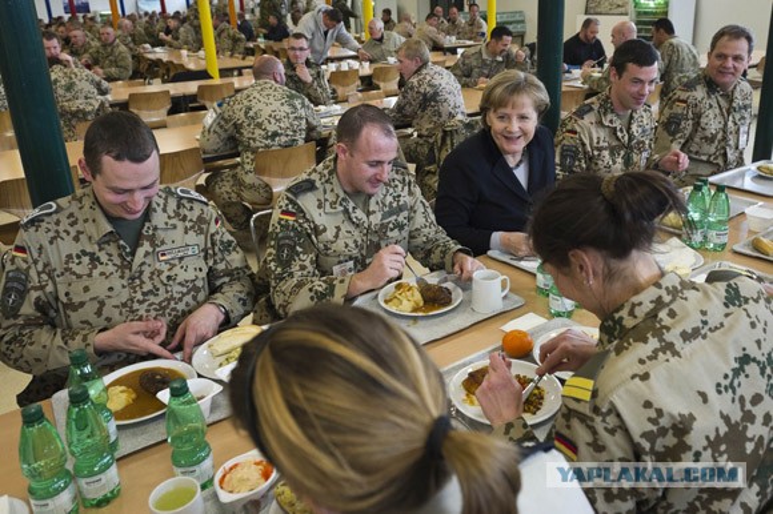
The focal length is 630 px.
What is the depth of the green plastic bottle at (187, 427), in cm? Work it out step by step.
Opposite edges: (182, 378), (203, 490)
True span ≈ 25.1 cm
Span in the image = √((203 − 182)² + (490 − 378)²) = 114 px
Depth = focal length × true span / span in the image = 630 × 25.1 / 114 = 138.7 cm
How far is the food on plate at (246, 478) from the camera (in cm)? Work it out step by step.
Opposite edges: (218, 484), (273, 470)
True span ≈ 11.7 cm
Span in the image = √((273 − 218)² + (484 − 470)²) = 57 px
Depth = focal length × true span / span in the image = 630 × 11.7 / 57 = 129.3 cm
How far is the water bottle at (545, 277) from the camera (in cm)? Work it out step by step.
Opposite edges: (542, 262), (542, 295)
True span ≈ 11.2 cm
Span in the image = 295 − 262 = 33 px
Depth = focal length × true span / span in the image = 630 × 11.2 / 33 = 213.8 cm
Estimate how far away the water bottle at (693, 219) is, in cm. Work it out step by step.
Opposite edges: (699, 181), (691, 247)
True span ≈ 26.7 cm
Span in the image = √((699 − 691)² + (247 − 181)²) = 66 px
Depth = focal length × true span / span in the image = 630 × 26.7 / 66 = 254.9 cm
